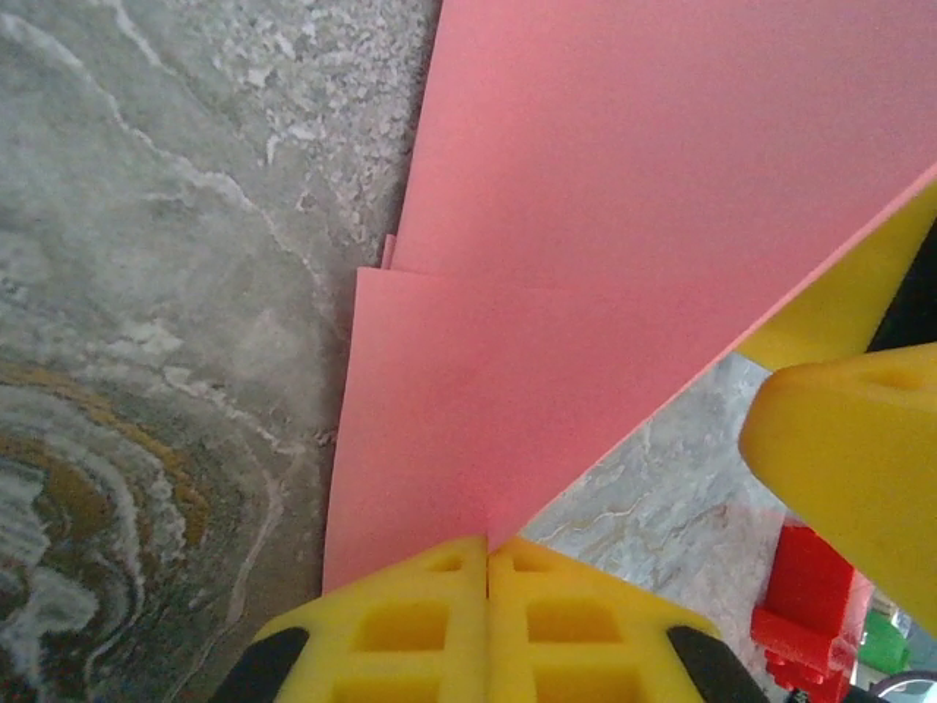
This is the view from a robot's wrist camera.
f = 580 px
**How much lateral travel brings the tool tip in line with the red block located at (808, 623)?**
Right by 5.7 inches.

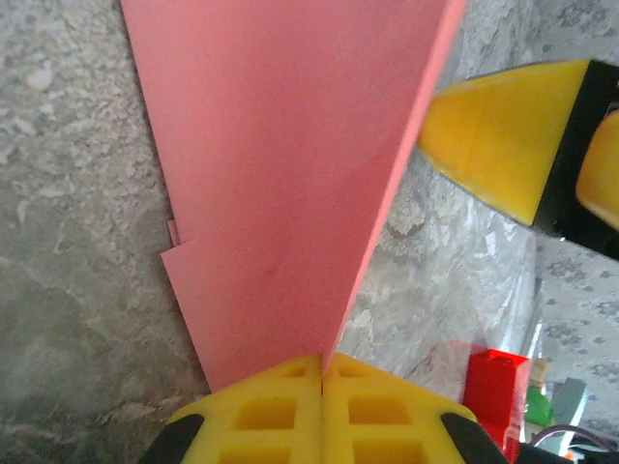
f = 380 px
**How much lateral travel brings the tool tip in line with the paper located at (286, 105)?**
Left by 0.3 inches.

